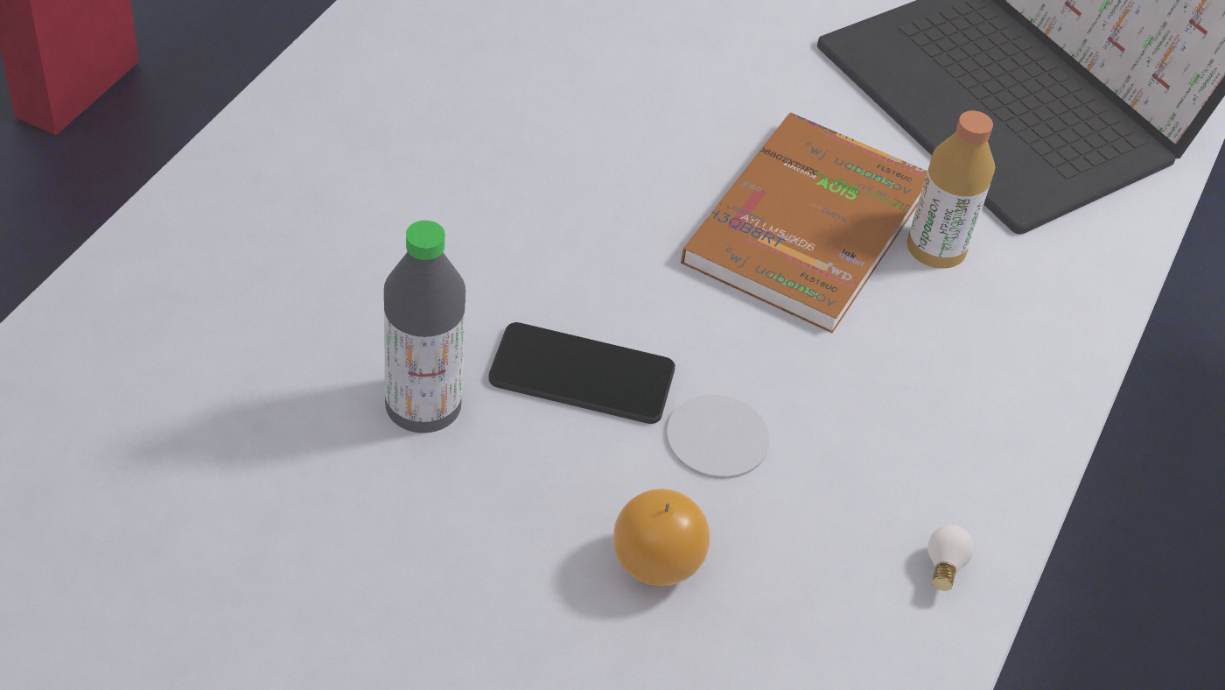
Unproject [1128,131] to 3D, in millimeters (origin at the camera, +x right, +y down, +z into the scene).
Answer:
(524, -217, 1826)

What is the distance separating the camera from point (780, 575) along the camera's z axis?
4.737 feet

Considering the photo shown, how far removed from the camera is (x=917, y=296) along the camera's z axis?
1664 millimetres

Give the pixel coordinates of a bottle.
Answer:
(953, 194)

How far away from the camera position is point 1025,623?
229.1 centimetres

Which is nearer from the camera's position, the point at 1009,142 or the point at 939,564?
the point at 939,564

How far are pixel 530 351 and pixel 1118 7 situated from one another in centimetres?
74.0

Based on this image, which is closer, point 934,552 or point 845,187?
point 934,552

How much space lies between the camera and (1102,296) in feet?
5.53

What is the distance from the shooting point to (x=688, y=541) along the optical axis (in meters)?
1.38

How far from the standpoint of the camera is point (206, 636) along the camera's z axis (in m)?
1.36

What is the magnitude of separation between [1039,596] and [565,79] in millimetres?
979

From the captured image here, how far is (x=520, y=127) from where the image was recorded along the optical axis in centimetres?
177.0

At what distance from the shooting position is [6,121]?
2.73m

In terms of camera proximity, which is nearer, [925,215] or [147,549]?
[147,549]

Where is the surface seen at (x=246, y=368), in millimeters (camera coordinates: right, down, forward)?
(-314, 20, 1538)

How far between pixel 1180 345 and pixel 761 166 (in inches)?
45.38

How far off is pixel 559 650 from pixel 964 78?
0.81m
